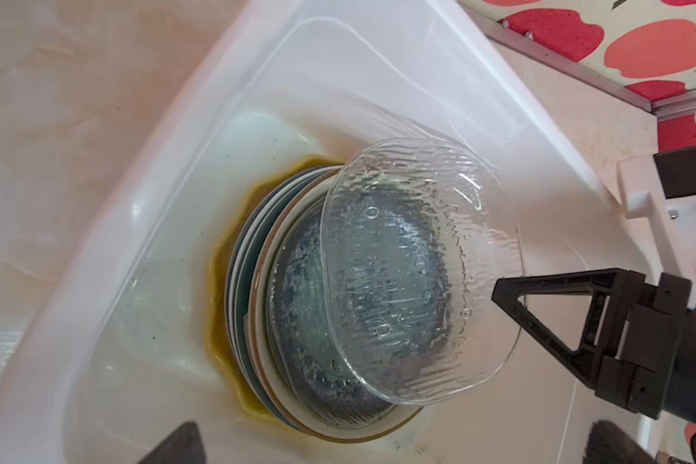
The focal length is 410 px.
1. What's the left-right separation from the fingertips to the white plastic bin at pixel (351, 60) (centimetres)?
Left: 2.7 cm
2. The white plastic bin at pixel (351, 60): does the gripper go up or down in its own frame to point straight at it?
Up
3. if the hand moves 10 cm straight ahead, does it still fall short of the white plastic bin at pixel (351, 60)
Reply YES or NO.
YES
